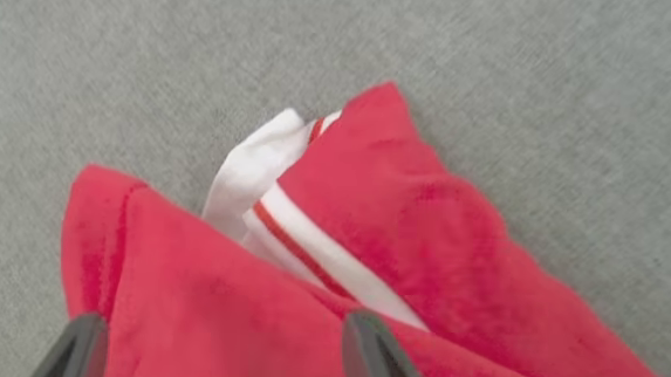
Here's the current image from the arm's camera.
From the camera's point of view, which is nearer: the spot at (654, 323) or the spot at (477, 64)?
spot at (654, 323)
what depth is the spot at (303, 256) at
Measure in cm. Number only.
17.5
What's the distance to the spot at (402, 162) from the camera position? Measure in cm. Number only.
17.7
